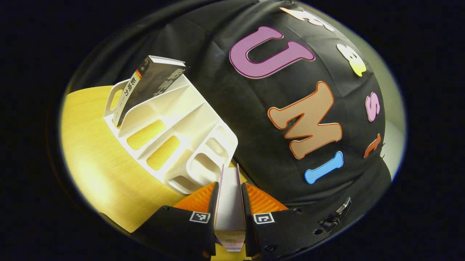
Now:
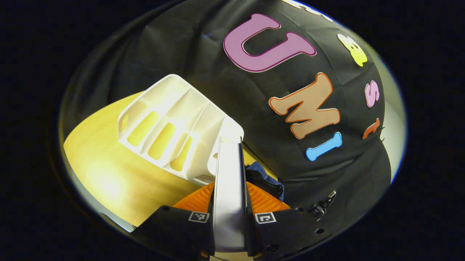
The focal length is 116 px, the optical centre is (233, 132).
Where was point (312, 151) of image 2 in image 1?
[311, 173]
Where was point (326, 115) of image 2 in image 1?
[327, 131]
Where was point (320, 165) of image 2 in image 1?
[318, 188]
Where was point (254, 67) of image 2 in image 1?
[255, 74]
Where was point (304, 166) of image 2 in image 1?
[302, 190]
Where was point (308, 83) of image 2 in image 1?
[309, 92]
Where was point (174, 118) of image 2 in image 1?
[166, 117]
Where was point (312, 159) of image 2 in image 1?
[311, 182]
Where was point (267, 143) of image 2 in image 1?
[263, 162]
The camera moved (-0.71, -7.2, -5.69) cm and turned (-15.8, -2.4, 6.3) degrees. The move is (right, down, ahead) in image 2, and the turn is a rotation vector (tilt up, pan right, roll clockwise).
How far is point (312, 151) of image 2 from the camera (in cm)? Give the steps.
Same point in image 1: (311, 173)
Lens distortion: too large to triangulate
Depth ≈ 53.3 cm
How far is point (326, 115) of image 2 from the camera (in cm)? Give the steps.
Same point in image 1: (327, 131)
Lens distortion: too large to triangulate
Depth ≈ 39.9 cm
